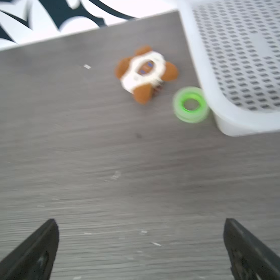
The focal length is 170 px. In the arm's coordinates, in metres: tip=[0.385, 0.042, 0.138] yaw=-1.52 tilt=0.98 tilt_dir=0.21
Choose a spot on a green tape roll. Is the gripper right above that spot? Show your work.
Green tape roll: pixel (191, 104)
Going straight down, the gripper lands at: (166, 226)
Error right in the image ≈ 0.048 m
Error up in the image ≈ 0.147 m
Image right, in the arm's axes = (cos(yaw), sin(yaw)) = (cos(-1.52), sin(-1.52)) = (0.051, -0.999)
Image up, in the arm's axes = (-sin(yaw), cos(yaw)) = (0.999, 0.051)
Move = error right · image right + error up · image up = 0.048 · (0.051, -0.999) + 0.147 · (0.999, 0.051) = (0.149, -0.040) m
Goal = tip + move = (0.385, 0.042) + (0.149, -0.040) = (0.534, 0.002) m
Length of the move = √(0.149² + (-0.040)²) = 0.154 m
Lined up (within 0.02 m)? 0.154 ≥ 0.02, so no
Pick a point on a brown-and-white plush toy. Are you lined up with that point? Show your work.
Brown-and-white plush toy: pixel (147, 71)
Going straight down, the gripper lands at: (166, 226)
Error right in the image ≈ -0.010 m
Error up in the image ≈ 0.191 m
Image right, in the arm's axes = (cos(yaw), sin(yaw)) = (cos(-1.52), sin(-1.52)) = (0.051, -0.999)
Image up, in the arm's axes = (-sin(yaw), cos(yaw)) = (0.999, 0.051)
Move = error right · image right + error up · image up = -0.010 · (0.051, -0.999) + 0.191 · (0.999, 0.051) = (0.190, 0.020) m
Goal = tip + move = (0.385, 0.042) + (0.190, 0.020) = (0.575, 0.062) m
Length of the move = √(0.190² + 0.020²) = 0.191 m
Lined up (within 0.02 m)? 0.191 ≥ 0.02, so no
